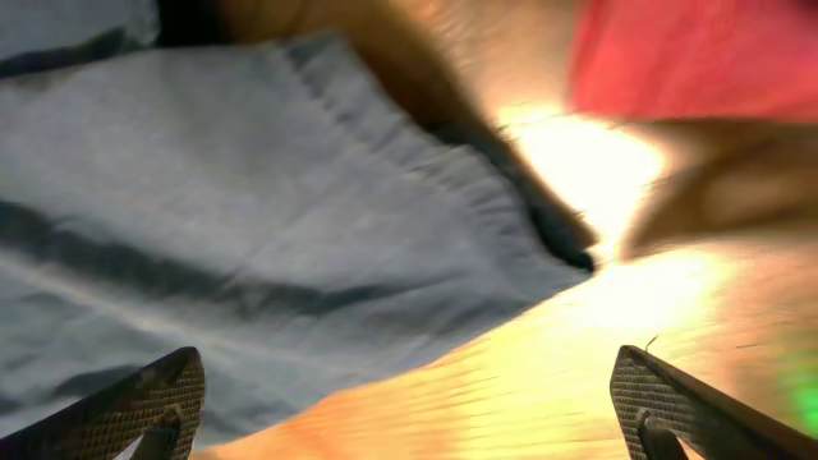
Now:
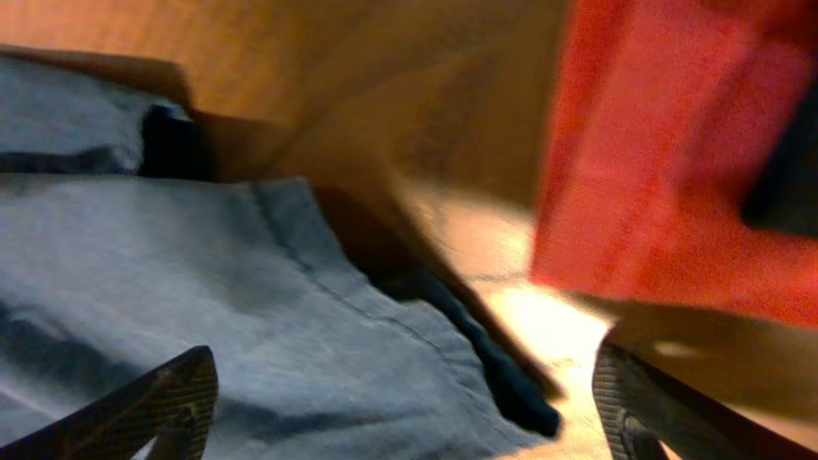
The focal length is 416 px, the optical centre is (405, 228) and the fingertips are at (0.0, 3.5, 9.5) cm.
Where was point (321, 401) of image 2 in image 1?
[362, 274]
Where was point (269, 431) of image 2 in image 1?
[315, 306]
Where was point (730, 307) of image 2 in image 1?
[785, 113]
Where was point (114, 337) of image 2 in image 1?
[156, 237]
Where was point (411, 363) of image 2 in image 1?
[448, 221]
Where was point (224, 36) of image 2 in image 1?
out of view
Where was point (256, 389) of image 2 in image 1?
[298, 270]
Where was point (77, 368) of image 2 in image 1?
[127, 268]
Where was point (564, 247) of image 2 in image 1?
[613, 59]
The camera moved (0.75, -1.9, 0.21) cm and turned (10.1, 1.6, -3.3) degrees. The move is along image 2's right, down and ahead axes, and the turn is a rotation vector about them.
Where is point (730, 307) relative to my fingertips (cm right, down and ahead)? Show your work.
Match in image 1: (785, 113)
Lens distortion: small
With the camera's turn undone = (785, 113) rotated by (-10.1, -1.6, 3.3) degrees = (758, 211)
Parallax in y = 211 - 307 = -96 px
Pixels from centre = 211 - 228 = -17 px
Depth = (focal length * move down - pixels from centre * move ahead) / parallax = (416 * (-1.9) - (-17) * 0.21) / (-96) = (-790.4 - (-3.57)) / (-96) = -786.83 / (-96) = 8.2 cm
Right of the camera = (x - centre x) * depth / focal length = (730 - 405) * 8.2 / 416 = 6.4 cm
Down from the camera = (y - centre y) * depth / focal length = (307 - 228) * 8.2 / 416 = 1.6 cm
From the fingertips = (right, down, depth) - fingertips = (6.4, 1.6, 8.2) - (0.0, 3.5, 9.5) = (6.4, -1.9, -1.3) cm
Between the fingers? no
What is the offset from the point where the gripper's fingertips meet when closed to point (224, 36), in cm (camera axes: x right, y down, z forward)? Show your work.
Match in image 1: out of view, so can't triangulate
Depth by eye ≈ 9.6 cm
Right of the camera = (x - centre x) * depth / focal length = (224 - 405) * 9.6 / 416 = -4.2 cm
Down from the camera = (y - centre y) * depth / focal length = (36 - 228) * 9.6 / 416 = -4.4 cm
From the fingertips = (right, down, depth) - fingertips = (-4.2, -4.4, 9.6) - (0.0, 3.5, 9.5) = (-4.2, -7.9, 0.1) cm
Between the fingers? no
